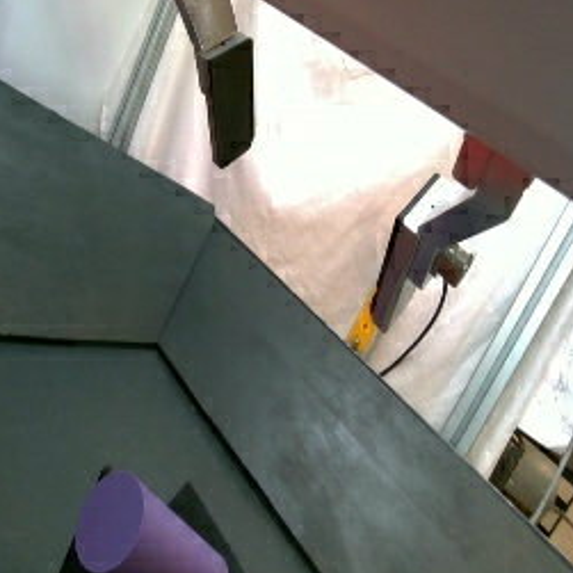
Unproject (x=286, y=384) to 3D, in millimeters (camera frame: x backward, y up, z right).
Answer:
(-490, -101, 0)

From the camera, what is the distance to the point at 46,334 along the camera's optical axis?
0.383m

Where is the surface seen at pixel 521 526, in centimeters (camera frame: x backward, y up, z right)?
(-40.9, -20.5, 26.8)

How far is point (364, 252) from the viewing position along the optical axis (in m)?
0.621

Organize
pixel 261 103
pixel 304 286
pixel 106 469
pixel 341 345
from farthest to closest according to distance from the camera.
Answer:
pixel 261 103, pixel 304 286, pixel 341 345, pixel 106 469

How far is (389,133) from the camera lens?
62.0cm

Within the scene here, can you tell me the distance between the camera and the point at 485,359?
511 millimetres

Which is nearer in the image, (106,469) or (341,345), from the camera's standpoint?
(106,469)

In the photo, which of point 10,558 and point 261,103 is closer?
point 10,558

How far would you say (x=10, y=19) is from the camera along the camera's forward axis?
738 millimetres

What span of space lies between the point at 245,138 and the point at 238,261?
45.1 centimetres

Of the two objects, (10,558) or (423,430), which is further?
(423,430)

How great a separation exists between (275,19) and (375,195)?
15.18 inches

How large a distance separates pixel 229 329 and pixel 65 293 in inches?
8.58

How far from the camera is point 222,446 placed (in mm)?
451

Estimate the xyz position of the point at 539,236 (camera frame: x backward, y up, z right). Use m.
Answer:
(-0.520, 0.054, 0.366)

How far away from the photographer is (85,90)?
0.898m

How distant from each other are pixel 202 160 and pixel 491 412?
662 mm

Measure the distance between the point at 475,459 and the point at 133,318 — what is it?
49.7 cm

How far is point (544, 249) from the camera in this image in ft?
1.647

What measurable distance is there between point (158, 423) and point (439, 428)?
1.330 ft

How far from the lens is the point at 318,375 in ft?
1.640

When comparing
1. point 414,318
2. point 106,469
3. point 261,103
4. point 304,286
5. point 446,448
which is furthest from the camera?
point 261,103
